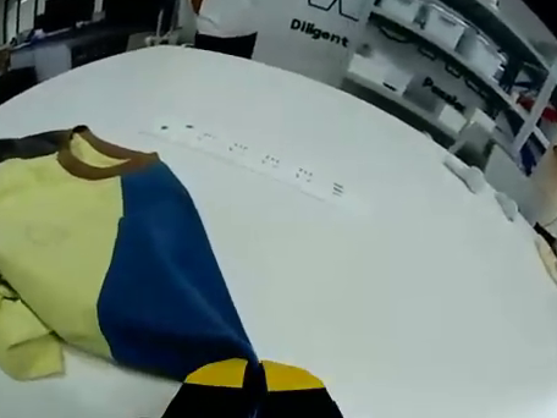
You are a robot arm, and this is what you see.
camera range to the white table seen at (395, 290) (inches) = 8.4
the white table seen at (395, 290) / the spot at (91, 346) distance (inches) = 9.6
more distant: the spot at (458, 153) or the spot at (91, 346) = spot at (458, 153)
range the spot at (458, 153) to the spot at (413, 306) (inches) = 59.1
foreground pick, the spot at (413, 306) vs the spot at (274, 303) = spot at (274, 303)
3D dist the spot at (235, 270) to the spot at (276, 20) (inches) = 98.4
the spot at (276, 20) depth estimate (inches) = 75.5
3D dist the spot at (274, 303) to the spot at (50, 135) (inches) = 13.3
